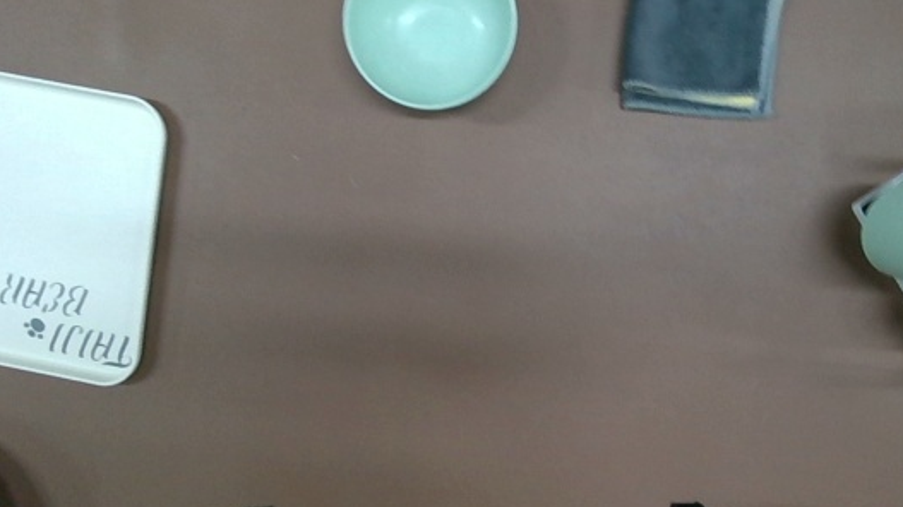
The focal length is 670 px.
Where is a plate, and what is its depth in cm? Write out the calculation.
Position in the image: (64, 158)
Opposite edges: (36, 370), (69, 86)
Apparent size = sqrt((69 - 36)^2 + (370 - 86)^2) = 286 px
Physical size: about 26.4 cm
Depth = focal length * physical size / apparent size = 670 * 26.4 / 286 = 61.8 cm
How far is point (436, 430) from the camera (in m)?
0.601
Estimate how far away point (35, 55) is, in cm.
58.9
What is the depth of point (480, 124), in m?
0.570
